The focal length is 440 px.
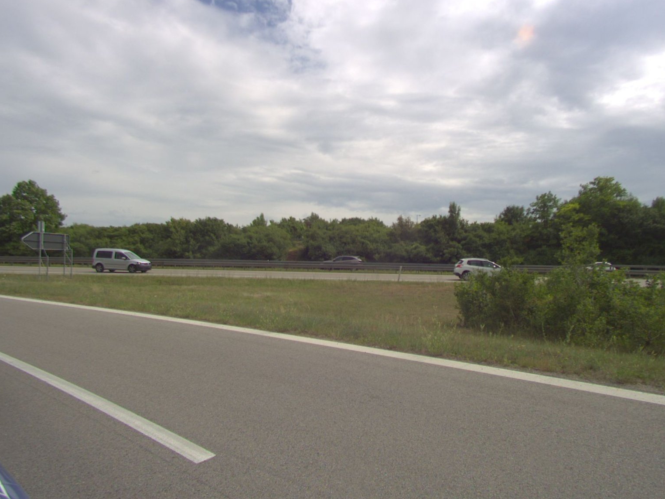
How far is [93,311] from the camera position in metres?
11.7

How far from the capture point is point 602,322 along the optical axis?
11.1 m

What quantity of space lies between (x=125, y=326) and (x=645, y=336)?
12044 mm

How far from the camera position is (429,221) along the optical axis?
61.2m

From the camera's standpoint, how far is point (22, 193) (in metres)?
66.4

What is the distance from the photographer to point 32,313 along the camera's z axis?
37.4 ft

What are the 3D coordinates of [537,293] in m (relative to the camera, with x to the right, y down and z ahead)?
(6.43, 1.33, 13.64)

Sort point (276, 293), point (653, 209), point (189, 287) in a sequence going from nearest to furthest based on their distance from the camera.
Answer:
point (276, 293)
point (189, 287)
point (653, 209)

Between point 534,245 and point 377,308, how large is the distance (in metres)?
46.5

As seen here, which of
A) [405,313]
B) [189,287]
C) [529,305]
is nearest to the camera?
[529,305]

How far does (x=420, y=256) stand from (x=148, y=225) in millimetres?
43132

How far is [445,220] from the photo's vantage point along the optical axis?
60539 mm

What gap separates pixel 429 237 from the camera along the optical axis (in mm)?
60009

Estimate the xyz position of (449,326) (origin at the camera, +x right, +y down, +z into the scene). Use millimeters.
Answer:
(3912, 2504, 14538)

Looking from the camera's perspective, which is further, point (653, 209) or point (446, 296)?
point (653, 209)

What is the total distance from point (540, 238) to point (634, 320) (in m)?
50.0

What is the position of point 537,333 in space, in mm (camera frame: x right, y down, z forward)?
(5859, 2311, 12378)

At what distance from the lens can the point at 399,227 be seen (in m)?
63.0

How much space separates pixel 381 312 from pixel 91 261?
26.1 meters

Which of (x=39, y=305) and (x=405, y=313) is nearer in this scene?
(x=39, y=305)

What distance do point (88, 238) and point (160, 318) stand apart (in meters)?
63.3

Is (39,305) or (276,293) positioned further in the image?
(276,293)

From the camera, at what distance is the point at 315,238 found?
6101 cm
